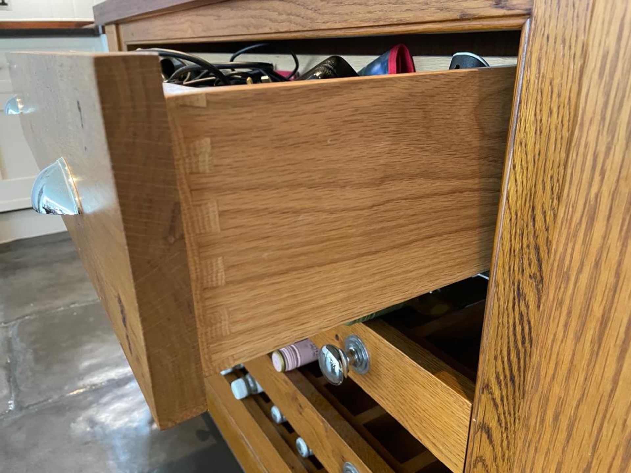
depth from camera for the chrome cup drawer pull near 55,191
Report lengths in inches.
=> 21.9 inches.
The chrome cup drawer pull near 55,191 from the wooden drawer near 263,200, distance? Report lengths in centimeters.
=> 17.9 centimeters.
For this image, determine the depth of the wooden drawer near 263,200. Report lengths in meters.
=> 0.489 meters.
